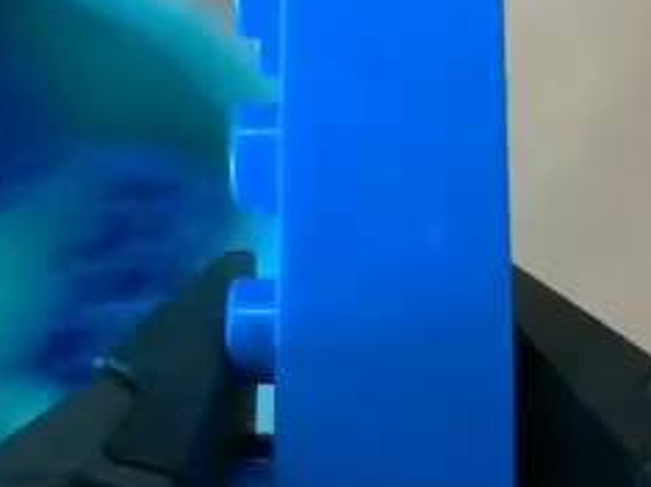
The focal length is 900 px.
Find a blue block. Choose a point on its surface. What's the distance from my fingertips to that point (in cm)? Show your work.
Where the fingertips would meet: at (357, 300), depth: about 11.0 cm
Blue block: at (389, 167), depth: about 7.5 cm
Ahead = object depth - fingertip depth = 7.5 - 11.0 = -3.5 cm
Right of the fingertips: about -0.1 cm
Down from the fingertips: about -1.7 cm
Straight-line distance = sqrt(ahead^2 + right^2 + down^2) = sqrt((-3.5)^2 + (-0.1)^2 + (-1.7)^2) = 3.9 cm
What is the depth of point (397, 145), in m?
0.075
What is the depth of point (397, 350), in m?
0.073
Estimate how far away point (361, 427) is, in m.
0.072
